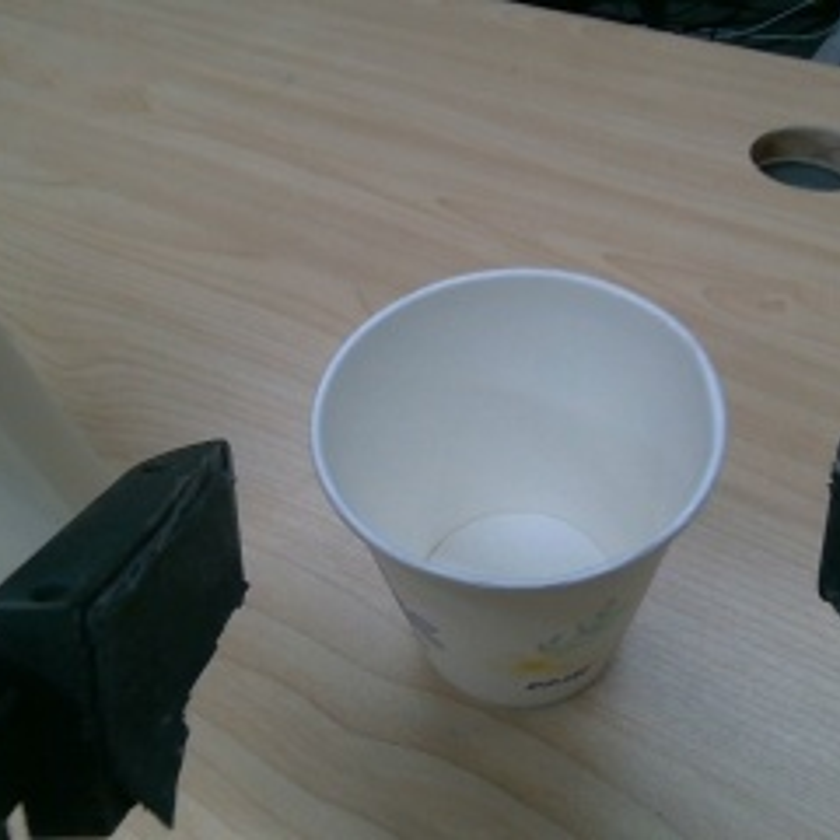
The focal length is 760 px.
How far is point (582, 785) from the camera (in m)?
0.167
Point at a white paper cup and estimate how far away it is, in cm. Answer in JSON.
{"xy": [516, 428], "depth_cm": 18.3}
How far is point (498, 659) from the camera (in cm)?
14.9
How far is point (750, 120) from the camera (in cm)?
34.1
